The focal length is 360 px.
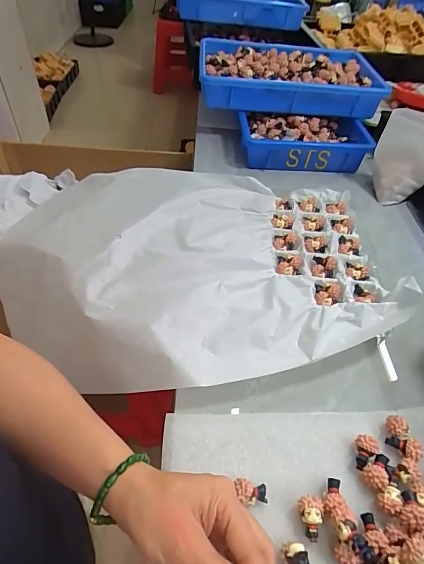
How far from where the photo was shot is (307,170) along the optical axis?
2.340 feet

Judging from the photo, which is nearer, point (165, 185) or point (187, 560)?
point (187, 560)

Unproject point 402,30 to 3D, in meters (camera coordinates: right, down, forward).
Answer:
(0.563, -0.744, 1.056)

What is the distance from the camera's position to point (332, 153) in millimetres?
674

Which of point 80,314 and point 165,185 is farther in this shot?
point 165,185

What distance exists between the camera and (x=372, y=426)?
363 millimetres

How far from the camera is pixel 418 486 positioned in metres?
0.312

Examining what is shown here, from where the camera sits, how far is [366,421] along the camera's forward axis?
1.203 ft

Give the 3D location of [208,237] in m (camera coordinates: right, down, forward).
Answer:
(-0.006, -0.062, 0.495)

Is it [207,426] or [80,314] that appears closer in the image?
[207,426]

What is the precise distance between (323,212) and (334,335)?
0.237m

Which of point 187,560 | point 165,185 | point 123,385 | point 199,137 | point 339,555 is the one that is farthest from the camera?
point 199,137

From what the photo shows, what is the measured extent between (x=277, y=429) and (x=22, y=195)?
0.603 m

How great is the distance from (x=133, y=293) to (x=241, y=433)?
0.195 m

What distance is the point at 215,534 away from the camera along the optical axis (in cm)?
23.4

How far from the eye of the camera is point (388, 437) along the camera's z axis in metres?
0.351

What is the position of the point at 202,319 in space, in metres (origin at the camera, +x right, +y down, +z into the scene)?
(-0.011, 0.042, 0.401)

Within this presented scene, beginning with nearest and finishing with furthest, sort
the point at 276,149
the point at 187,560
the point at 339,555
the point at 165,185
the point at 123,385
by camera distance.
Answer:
the point at 187,560 → the point at 339,555 → the point at 123,385 → the point at 165,185 → the point at 276,149

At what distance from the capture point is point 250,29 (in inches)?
41.30

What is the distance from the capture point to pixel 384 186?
2.111ft

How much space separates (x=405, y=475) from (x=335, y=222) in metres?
0.354

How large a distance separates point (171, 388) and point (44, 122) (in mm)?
2596

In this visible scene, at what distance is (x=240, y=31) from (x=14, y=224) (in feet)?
3.010
